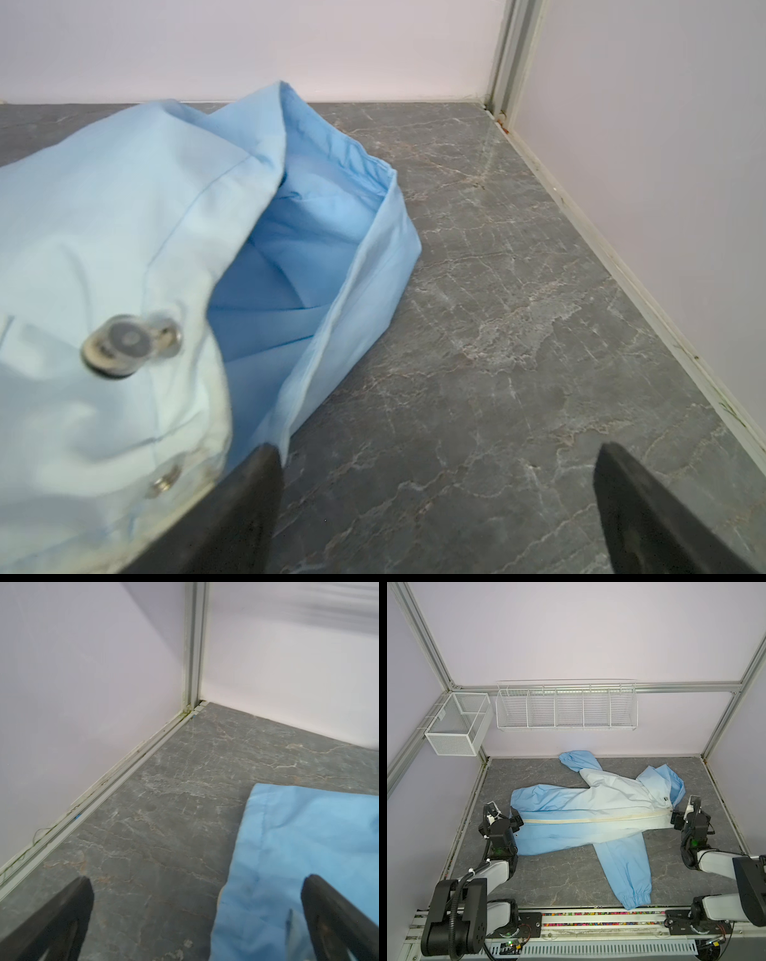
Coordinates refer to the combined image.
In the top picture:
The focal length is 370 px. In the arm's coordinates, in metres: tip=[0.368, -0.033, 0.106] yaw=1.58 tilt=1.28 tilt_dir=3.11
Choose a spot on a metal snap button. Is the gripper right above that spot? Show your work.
Metal snap button: pixel (123, 344)
Going straight down, the gripper lands at: (408, 547)
Gap right in the picture ≈ -0.087 m
Gap up in the picture ≈ 0.026 m
Picture right, in the arm's axes = (cos(yaw), sin(yaw)) = (cos(1.58), sin(1.58)) = (-0.009, 1.000)
Picture up, in the arm's axes = (-sin(yaw), cos(yaw)) = (-1.000, -0.009)
Move = gap right · picture right + gap up · picture up = -0.087 · (-0.009, 1.000) + 0.026 · (-1.000, -0.009) = (-0.025, -0.087) m
Target = tip + move = (0.368, -0.033) + (-0.025, -0.087) = (0.343, -0.120) m
Distance to move = √((-0.025)² + (-0.087)²) = 0.091 m
Lined up (within 0.02 m)? 0.091 ≥ 0.02, so no
